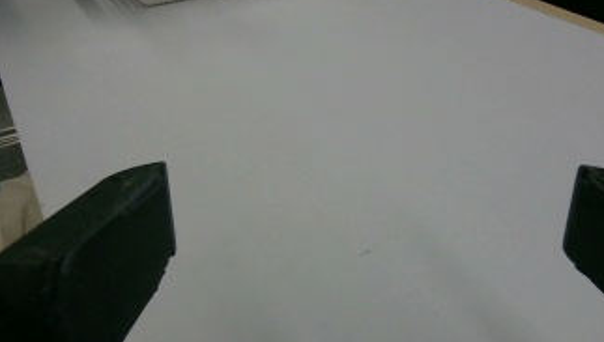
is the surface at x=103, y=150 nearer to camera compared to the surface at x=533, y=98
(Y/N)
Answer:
Y
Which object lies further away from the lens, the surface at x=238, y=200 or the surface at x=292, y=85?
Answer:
The surface at x=292, y=85 is farther.
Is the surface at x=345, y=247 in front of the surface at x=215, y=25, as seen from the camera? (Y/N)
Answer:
Y
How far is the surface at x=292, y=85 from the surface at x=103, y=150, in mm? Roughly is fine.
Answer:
It's about 137 mm.
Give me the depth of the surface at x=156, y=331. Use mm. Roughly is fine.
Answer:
It's about 172 mm away.
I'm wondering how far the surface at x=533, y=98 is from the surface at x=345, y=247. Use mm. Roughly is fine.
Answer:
Around 212 mm, point to point.
